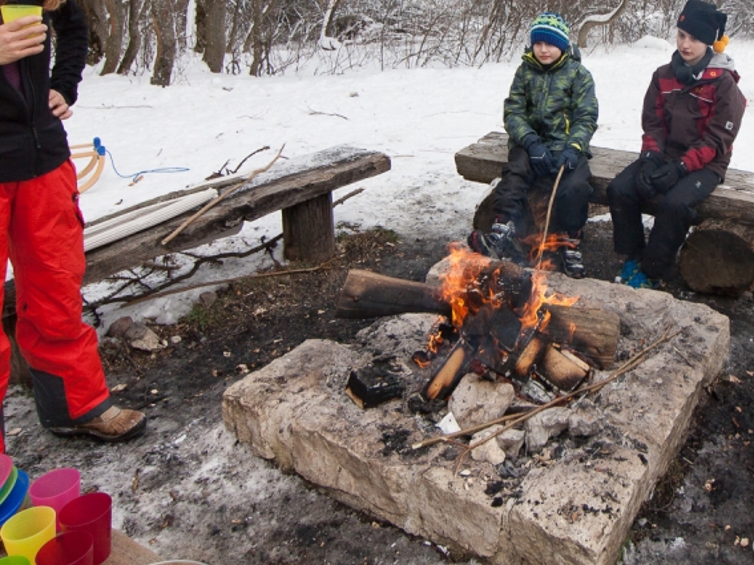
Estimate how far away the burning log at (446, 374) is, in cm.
282.2
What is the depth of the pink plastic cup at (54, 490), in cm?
178.2
